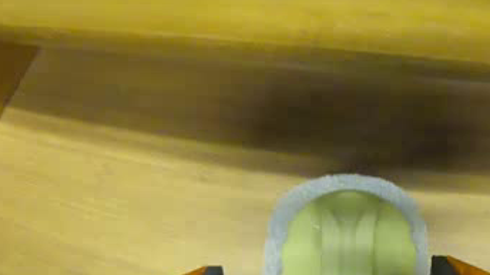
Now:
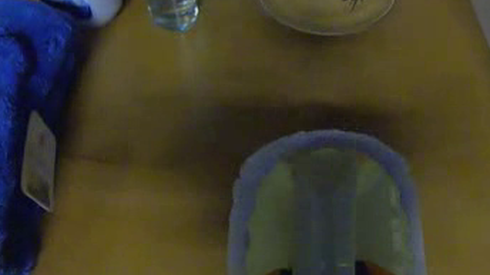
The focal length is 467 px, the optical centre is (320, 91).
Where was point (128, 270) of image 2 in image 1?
out of view
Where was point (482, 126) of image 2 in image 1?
out of view
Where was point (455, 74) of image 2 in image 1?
out of view
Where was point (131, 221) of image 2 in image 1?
out of view
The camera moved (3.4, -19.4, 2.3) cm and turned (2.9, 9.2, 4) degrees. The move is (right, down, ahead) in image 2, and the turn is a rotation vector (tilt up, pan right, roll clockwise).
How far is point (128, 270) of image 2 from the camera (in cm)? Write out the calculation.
Match in image 1: out of view, so can't triangulate
Depth ~ 19.4 cm
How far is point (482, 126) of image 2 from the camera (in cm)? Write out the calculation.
Match in image 1: out of view, so can't triangulate
Depth ~ 26.3 cm
